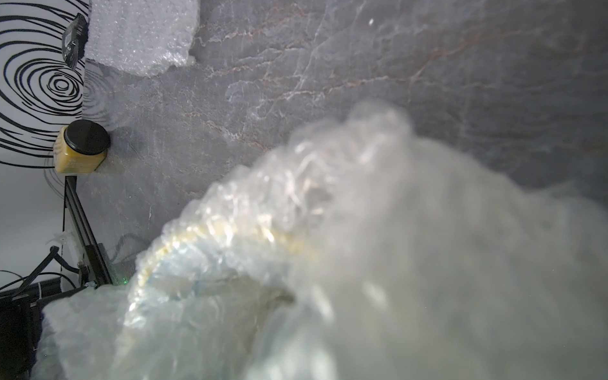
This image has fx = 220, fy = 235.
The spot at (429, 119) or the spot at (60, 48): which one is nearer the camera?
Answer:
the spot at (429, 119)
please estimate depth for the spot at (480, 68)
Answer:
7.6 centimetres
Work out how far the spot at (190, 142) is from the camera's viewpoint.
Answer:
17.9 centimetres
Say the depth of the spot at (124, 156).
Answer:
27.0 centimetres
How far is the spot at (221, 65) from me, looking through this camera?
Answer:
15.3 centimetres
